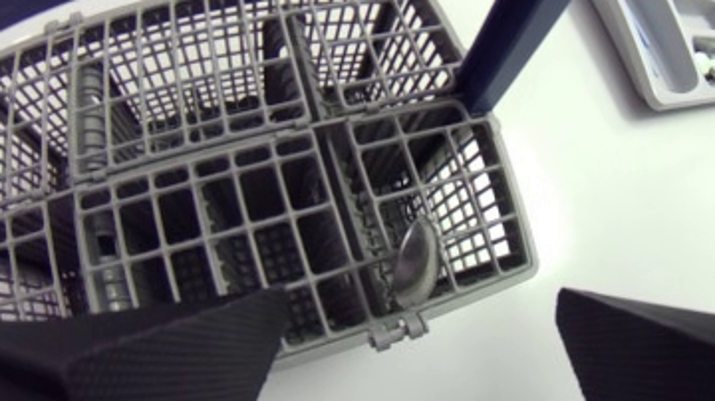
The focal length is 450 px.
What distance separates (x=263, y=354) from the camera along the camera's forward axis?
10.1cm

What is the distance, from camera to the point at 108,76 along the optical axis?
0.147 metres

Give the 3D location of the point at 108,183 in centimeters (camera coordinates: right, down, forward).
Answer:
(-8.4, -0.5, 13.4)

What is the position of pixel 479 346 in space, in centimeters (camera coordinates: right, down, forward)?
(7.4, 9.1, 26.2)

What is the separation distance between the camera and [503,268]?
164 millimetres

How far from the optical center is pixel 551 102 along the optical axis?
321 millimetres

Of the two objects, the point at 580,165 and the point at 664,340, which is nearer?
the point at 664,340

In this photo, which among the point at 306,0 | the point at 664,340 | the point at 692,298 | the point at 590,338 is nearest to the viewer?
the point at 664,340

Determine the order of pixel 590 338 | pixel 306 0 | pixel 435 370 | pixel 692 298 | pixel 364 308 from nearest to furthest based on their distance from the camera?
1. pixel 590 338
2. pixel 364 308
3. pixel 306 0
4. pixel 435 370
5. pixel 692 298

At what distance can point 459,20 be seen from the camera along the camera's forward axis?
0.327 m

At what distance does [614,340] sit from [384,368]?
19.2 cm

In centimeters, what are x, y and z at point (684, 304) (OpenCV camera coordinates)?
(26.3, 9.0, 29.1)

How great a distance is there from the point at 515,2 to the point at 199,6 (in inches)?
4.86

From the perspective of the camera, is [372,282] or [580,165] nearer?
[372,282]

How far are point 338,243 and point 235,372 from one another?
0.219 feet

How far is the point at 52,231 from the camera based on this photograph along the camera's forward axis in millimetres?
131

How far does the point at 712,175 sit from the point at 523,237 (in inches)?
13.07

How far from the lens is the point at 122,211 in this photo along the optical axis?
0.138 meters

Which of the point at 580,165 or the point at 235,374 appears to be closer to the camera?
the point at 235,374

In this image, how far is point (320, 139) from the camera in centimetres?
15.9

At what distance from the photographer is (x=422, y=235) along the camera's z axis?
0.126 meters

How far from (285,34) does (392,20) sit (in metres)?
0.064

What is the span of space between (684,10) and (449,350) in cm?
44.3
